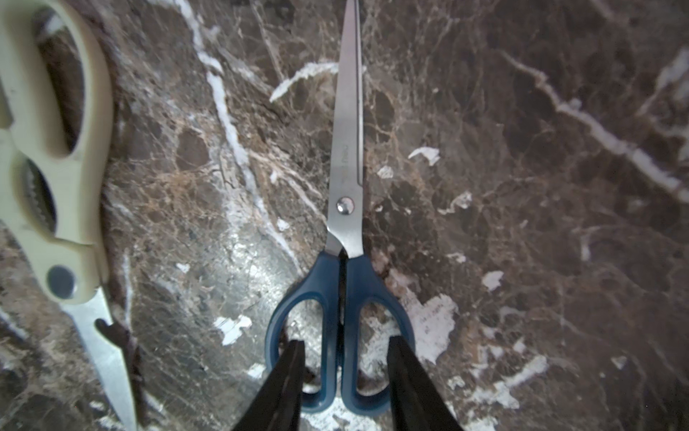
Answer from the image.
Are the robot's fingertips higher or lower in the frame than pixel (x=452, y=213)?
lower
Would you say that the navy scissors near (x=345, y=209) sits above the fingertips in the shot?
yes
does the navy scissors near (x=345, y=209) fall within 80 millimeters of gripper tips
yes
